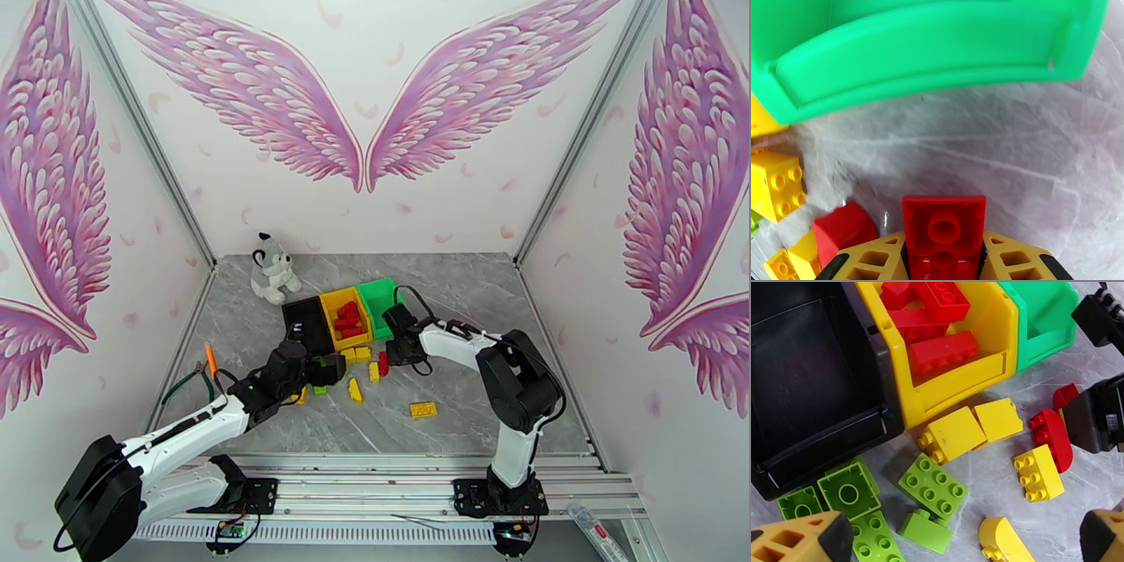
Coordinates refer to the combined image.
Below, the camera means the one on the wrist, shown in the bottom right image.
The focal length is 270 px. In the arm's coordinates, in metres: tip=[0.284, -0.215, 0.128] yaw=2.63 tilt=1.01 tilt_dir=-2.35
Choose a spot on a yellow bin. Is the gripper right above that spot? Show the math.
Yellow bin: at (958, 382)
Going straight down, the gripper lands at: (917, 524)
Offset right in the picture ≈ 0.025 m
Offset up in the picture ≈ 0.109 m
Picture right, in the arm's axes = (cos(yaw), sin(yaw)) = (cos(2.63), sin(2.63)) = (-0.872, 0.490)
Picture up, in the arm's axes = (-sin(yaw), cos(yaw)) = (-0.490, -0.872)
Move = offset right × picture right + offset up × picture up = 0.025 × (-0.872, 0.490) + 0.109 × (-0.490, -0.872) = (-0.075, -0.083) m
New position = tip + move = (0.284, -0.215) + (-0.075, -0.083) = (0.209, -0.298) m
Distance to move = √((-0.075)² + (-0.083)²) = 0.112 m
Lined up (within 0.02 m)? 0.112 ≥ 0.02, so no
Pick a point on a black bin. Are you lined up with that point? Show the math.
Black bin: at (878, 361)
Going straight down, the gripper lands at: (917, 524)
Offset right in the picture ≈ -0.040 m
Offset up in the picture ≈ 0.092 m
Picture right, in the arm's axes = (cos(yaw), sin(yaw)) = (cos(2.63), sin(2.63)) = (-0.872, 0.490)
Picture up, in the arm's axes = (-sin(yaw), cos(yaw)) = (-0.490, -0.872)
Move = offset right × picture right + offset up × picture up = -0.040 × (-0.872, 0.490) + 0.092 × (-0.490, -0.872) = (-0.010, -0.100) m
New position = tip + move = (0.284, -0.215) + (-0.010, -0.100) = (0.274, -0.315) m
Distance to move = √((-0.010)² + (-0.100)²) = 0.100 m
Lined up (within 0.02 m)? 0.100 ≥ 0.02, so no
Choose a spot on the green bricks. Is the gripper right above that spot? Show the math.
Green bricks: at (933, 485)
Going straight down, the gripper lands at: (917, 524)
Offset right in the picture ≈ 0.015 m
Offset up in the picture ≈ 0.031 m
Picture right, in the arm's axes = (cos(yaw), sin(yaw)) = (cos(2.63), sin(2.63)) = (-0.872, 0.490)
Picture up, in the arm's axes = (-sin(yaw), cos(yaw)) = (-0.490, -0.872)
Move = offset right × picture right + offset up × picture up = 0.015 × (-0.872, 0.490) + 0.031 × (-0.490, -0.872) = (-0.028, -0.020) m
New position = tip + move = (0.284, -0.215) + (-0.028, -0.020) = (0.256, -0.235) m
Distance to move = √((-0.028)² + (-0.020)²) = 0.034 m
Lined up (within 0.02 m)? 0.034 ≥ 0.02, so no
